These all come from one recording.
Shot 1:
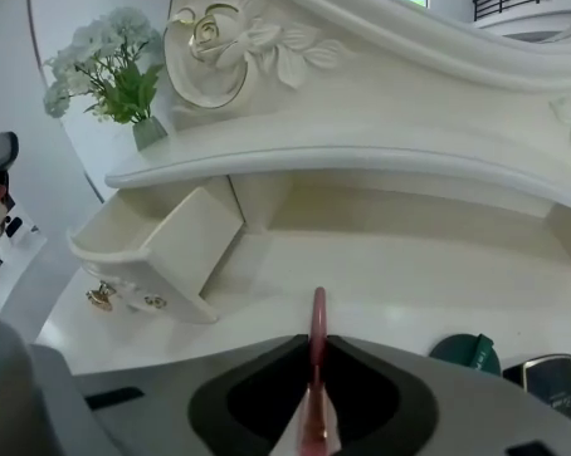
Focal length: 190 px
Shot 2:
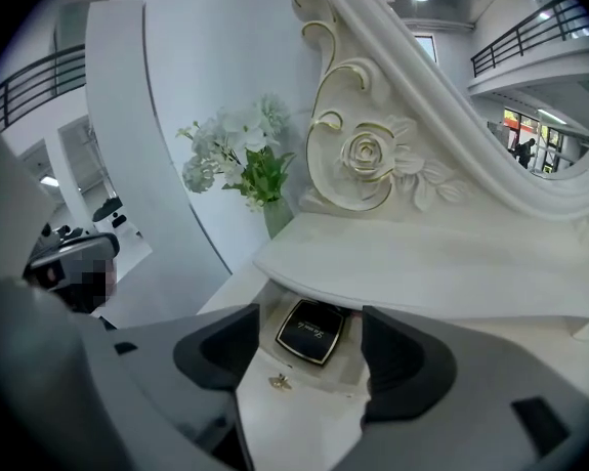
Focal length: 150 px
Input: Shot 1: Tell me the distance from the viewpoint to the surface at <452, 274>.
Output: Around 0.119 metres.
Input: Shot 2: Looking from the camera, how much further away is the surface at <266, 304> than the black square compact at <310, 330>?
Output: Around 0.026 metres.
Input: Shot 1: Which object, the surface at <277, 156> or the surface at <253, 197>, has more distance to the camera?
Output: The surface at <253, 197>.
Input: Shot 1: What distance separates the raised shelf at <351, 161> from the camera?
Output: Around 0.095 metres.
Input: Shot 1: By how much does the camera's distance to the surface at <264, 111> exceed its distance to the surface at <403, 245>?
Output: Around 0.054 metres.
